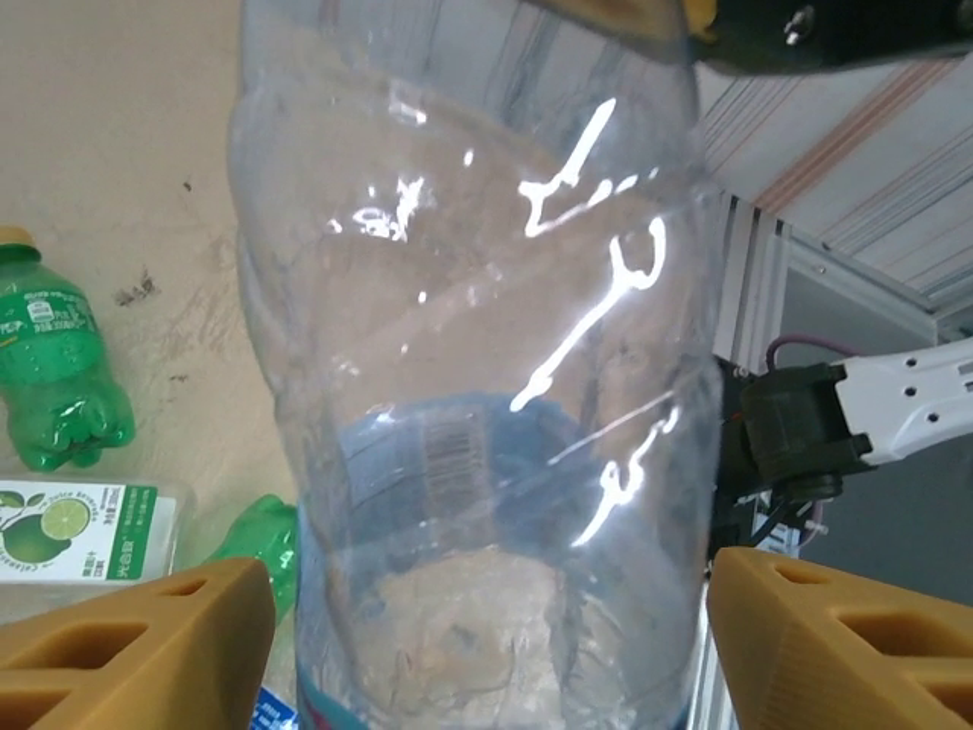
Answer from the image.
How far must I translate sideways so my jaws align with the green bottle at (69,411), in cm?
23.8 centimeters left
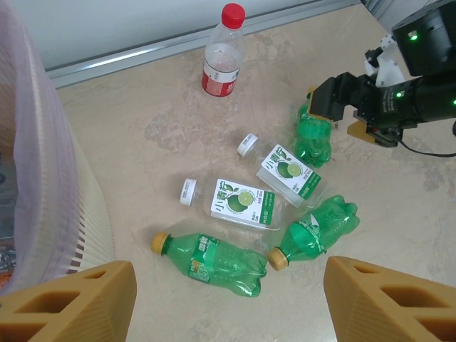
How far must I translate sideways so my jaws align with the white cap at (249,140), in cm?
3.7 centimeters right
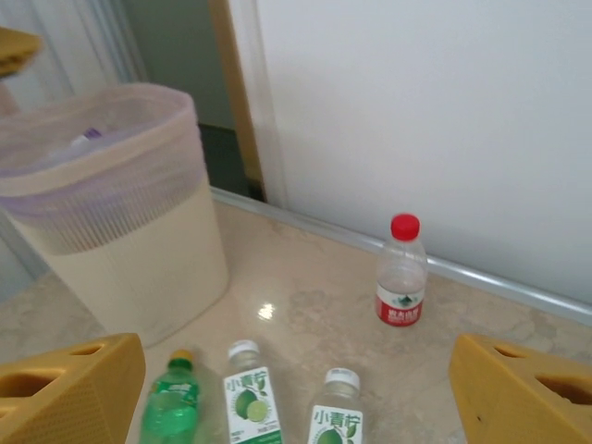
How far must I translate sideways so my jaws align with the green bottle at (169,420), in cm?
13.6 centimeters left
